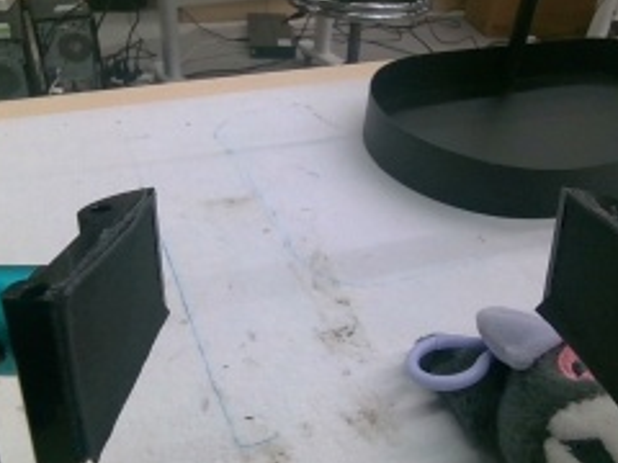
Input: camera to point (163, 32) distance pls
Report lengths in mm.
Output: 1764 mm
Input: camera-to-point (287, 160) minus camera-to-point (315, 284) (mm)?
Output: 81 mm
Input: Check if point (534, 235) is closer to camera than the plush toy at (557, 438).
Output: Nope
Input: Which is at a greater distance from the camera, the tray at (480, 173) or point (238, 371)?
Output: The tray at (480, 173)
Input: Camera-to-point (346, 281) range (mm)?
Output: 244 mm
